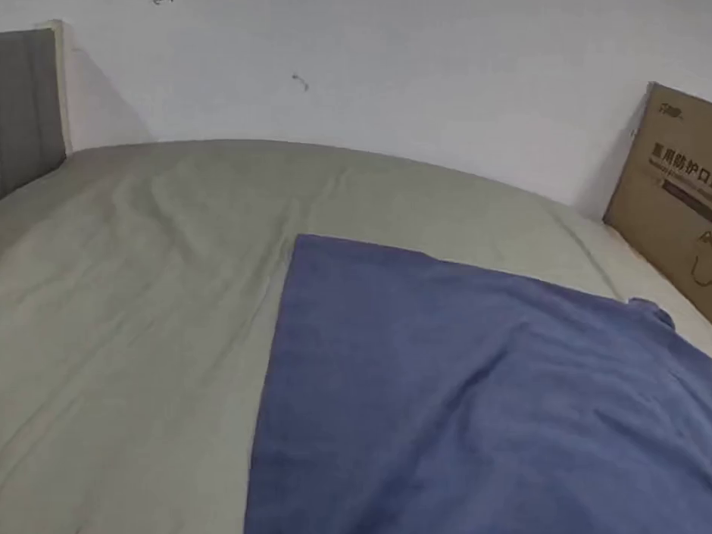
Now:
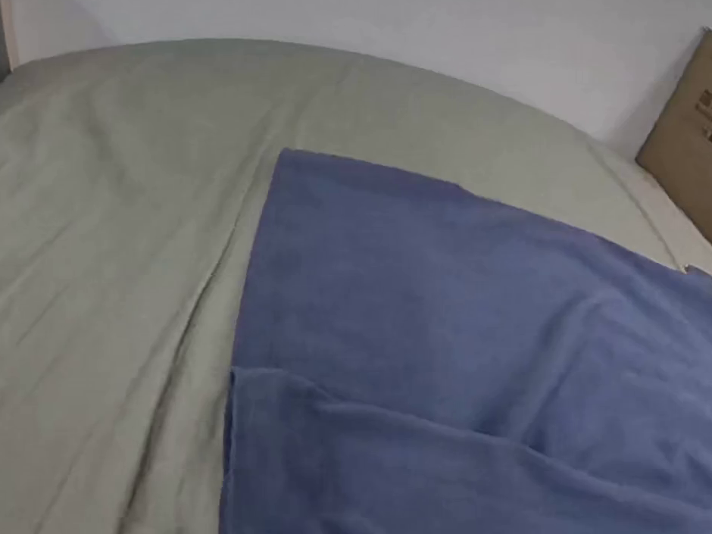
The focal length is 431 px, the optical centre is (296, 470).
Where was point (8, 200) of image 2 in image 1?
[103, 260]
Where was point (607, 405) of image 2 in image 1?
[531, 385]
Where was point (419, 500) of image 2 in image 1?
[389, 427]
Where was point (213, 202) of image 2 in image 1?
[254, 269]
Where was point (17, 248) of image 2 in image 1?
[118, 291]
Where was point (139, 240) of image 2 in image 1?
[207, 291]
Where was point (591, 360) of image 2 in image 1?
[520, 360]
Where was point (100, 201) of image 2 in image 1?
[174, 265]
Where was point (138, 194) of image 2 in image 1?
[201, 262]
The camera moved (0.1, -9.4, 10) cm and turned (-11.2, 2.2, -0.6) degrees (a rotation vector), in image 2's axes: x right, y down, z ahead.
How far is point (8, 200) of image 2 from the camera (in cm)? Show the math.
In image 1: (103, 260)
Lens distortion: too large to triangulate
Depth by eye ≈ 23.8 cm
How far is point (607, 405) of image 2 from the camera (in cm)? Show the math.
In image 1: (531, 385)
Lens distortion: too large to triangulate
Depth by eye ≈ 21.6 cm
